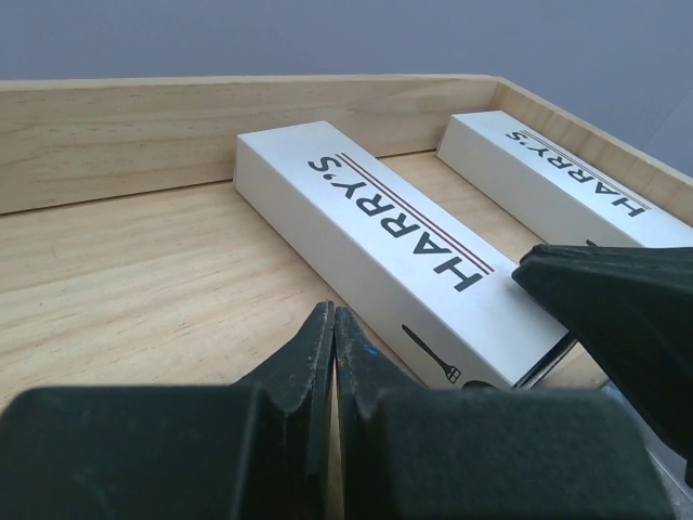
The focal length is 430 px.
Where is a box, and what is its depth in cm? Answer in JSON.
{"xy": [427, 284], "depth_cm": 15.5}
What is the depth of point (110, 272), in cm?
17.0
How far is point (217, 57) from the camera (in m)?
0.377
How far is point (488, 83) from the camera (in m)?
0.312
